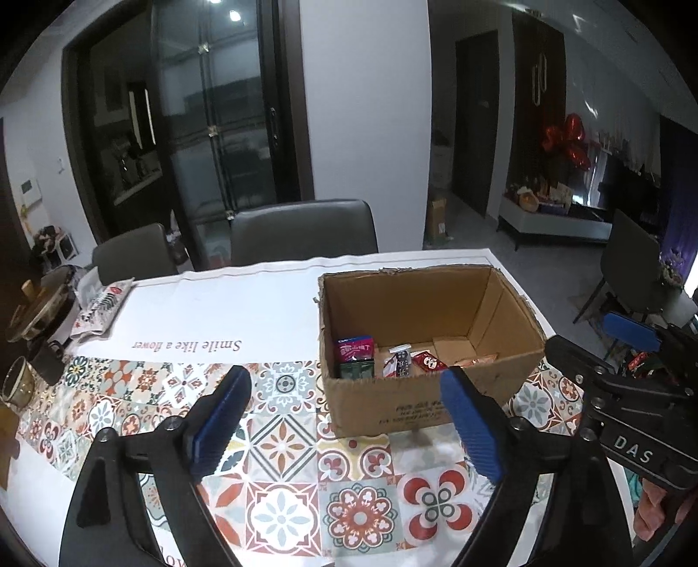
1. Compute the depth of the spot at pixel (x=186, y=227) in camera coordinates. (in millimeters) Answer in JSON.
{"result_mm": 1374}
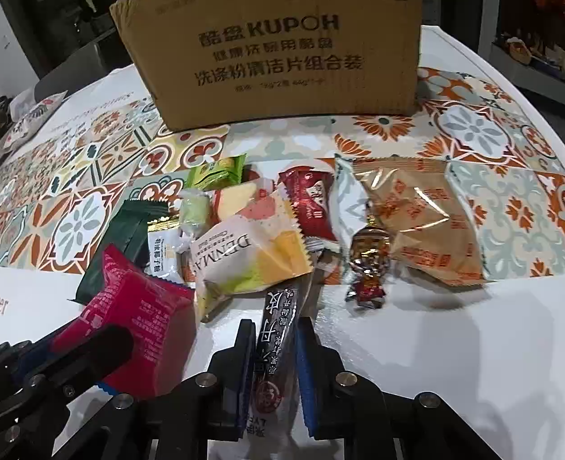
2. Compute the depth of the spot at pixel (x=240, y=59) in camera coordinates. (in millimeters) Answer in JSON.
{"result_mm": 184}
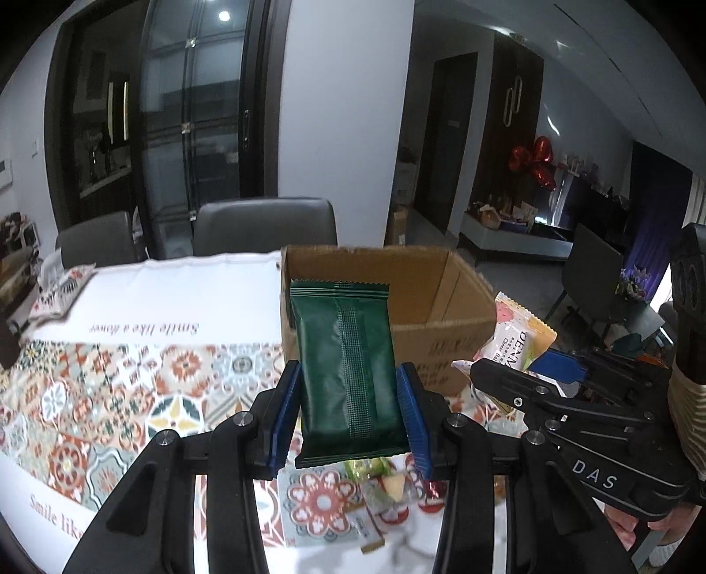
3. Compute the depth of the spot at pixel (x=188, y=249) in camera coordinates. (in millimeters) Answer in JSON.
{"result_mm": 1424}
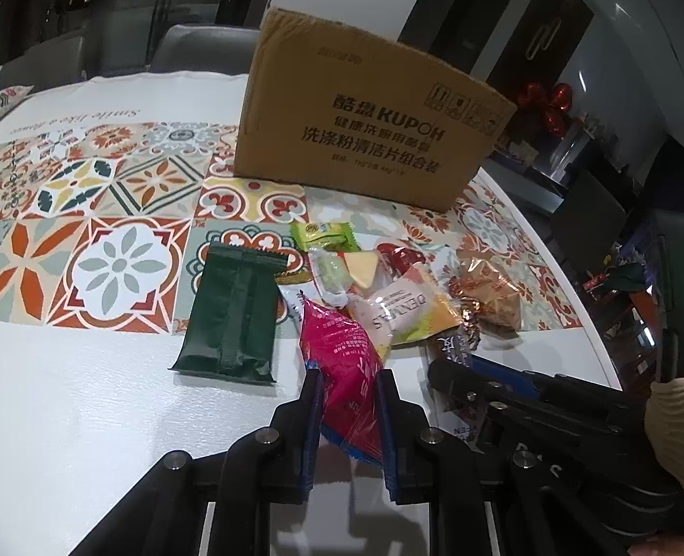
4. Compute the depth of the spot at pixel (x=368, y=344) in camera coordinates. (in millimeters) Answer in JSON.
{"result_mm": 120}
